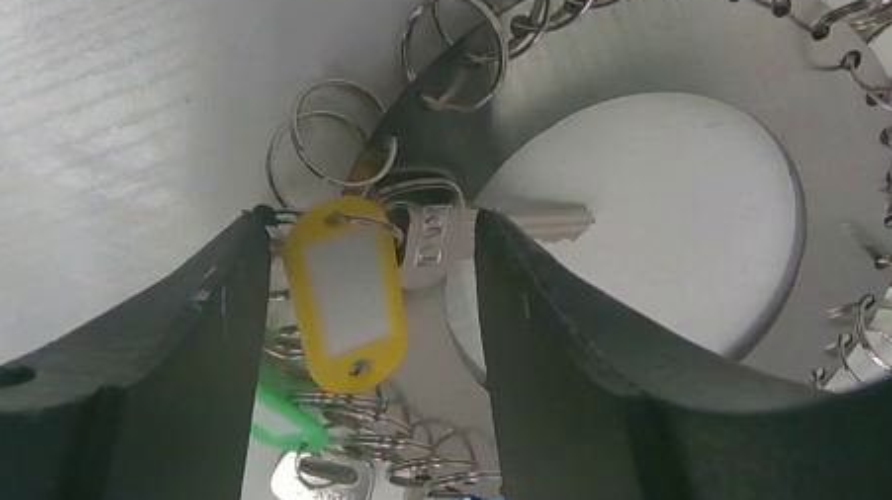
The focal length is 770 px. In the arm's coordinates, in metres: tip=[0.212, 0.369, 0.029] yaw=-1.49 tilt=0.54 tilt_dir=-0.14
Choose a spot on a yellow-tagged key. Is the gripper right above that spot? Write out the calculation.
Yellow-tagged key: pixel (341, 287)
Spot straight below the gripper: (370, 227)
Error right in the picture ~ -0.006 m
Error up in the picture ~ -0.012 m
Picture right, in the arm's axes = (cos(yaw), sin(yaw)) = (cos(-1.49), sin(-1.49)) = (0.081, -0.997)
Picture up, in the arm's axes = (-sin(yaw), cos(yaw)) = (0.997, 0.081)
Move = error right * picture right + error up * picture up = -0.006 * (0.081, -0.997) + (-0.012) * (0.997, 0.081) = (-0.012, 0.005) m
Goal = tip + move = (0.212, 0.369) + (-0.012, 0.005) = (0.200, 0.374) m
Distance to move = sqrt((-0.012)**2 + 0.005**2) = 0.013 m
Lined up (within 0.02 m)? 0.013 < 0.02, so yes
